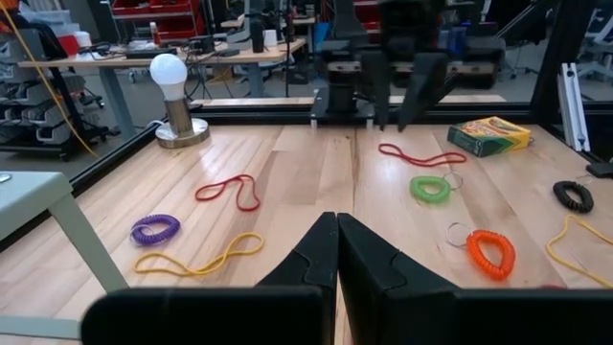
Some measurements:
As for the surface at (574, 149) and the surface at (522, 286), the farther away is the surface at (574, 149).
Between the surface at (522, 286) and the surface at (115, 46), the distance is 281 cm.
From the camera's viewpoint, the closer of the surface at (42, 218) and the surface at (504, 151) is the surface at (42, 218).
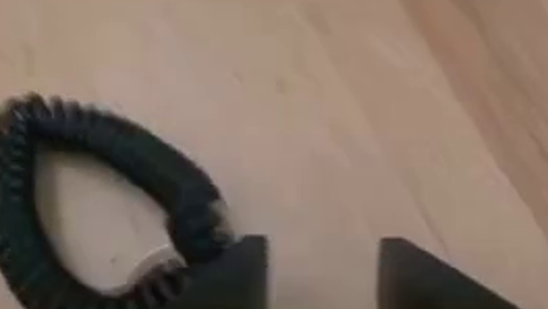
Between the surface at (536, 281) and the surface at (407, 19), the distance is 6 cm.
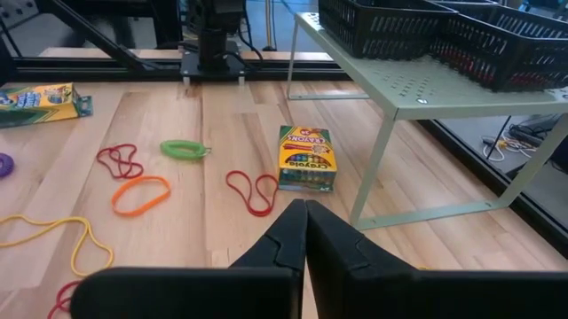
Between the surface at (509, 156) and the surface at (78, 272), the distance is 253 cm.
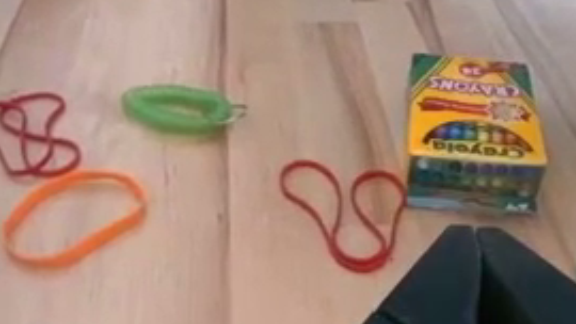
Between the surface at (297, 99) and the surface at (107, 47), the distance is 13 cm.
